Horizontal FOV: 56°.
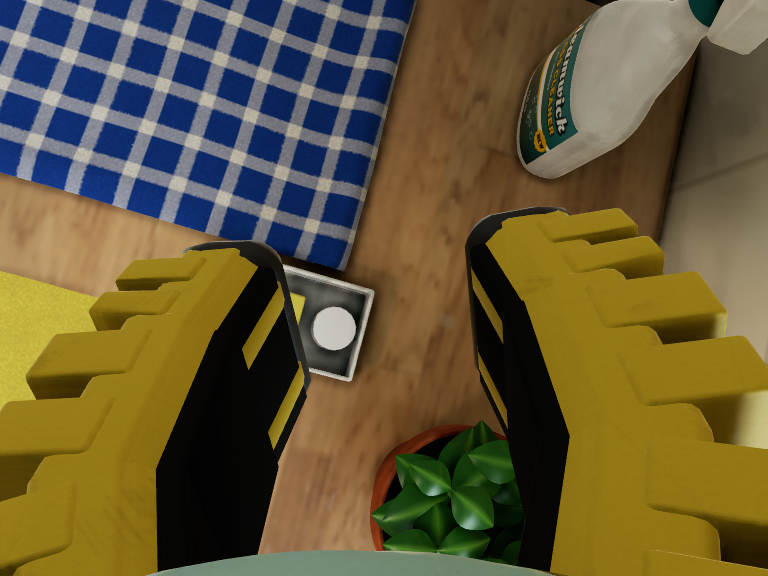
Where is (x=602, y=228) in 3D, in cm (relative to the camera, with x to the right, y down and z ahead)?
(3.2, -0.9, 10.5)

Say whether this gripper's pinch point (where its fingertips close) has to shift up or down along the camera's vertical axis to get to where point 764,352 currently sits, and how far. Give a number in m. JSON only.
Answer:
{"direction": "down", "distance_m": 0.032}

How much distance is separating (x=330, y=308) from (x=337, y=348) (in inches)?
1.17

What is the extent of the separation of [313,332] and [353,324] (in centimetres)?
3.0

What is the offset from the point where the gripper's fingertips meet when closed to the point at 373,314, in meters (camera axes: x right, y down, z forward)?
(-0.008, 0.012, 0.436)

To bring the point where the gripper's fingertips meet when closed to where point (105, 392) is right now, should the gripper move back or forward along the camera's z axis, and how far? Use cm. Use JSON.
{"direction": "back", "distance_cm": 2.9}

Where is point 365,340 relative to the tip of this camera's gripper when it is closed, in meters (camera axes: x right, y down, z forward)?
(-0.014, 0.032, 0.433)

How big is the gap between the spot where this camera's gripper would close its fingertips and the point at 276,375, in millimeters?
18

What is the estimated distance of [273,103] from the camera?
1.799ft

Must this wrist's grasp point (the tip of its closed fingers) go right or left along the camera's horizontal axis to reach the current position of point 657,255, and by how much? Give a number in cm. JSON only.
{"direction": "right", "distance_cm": 3.8}

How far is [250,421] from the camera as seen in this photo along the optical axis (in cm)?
10.5

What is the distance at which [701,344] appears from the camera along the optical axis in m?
0.081

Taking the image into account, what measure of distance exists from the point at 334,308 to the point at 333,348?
0.029m

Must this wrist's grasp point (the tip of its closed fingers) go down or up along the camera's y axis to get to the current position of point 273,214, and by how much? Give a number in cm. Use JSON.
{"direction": "up", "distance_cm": 6.4}

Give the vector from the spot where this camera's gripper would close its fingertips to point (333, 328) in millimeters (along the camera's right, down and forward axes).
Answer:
(-37, 21, 408)

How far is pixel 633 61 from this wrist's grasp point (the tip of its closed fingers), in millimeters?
389

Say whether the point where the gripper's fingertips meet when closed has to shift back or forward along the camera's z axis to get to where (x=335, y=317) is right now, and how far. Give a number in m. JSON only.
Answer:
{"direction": "forward", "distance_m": 0.409}

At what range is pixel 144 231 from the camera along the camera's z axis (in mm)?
524

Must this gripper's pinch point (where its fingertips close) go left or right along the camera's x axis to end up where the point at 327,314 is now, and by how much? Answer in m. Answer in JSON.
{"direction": "left", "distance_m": 0.041}

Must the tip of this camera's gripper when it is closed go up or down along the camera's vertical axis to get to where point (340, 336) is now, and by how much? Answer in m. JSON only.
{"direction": "down", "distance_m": 0.027}
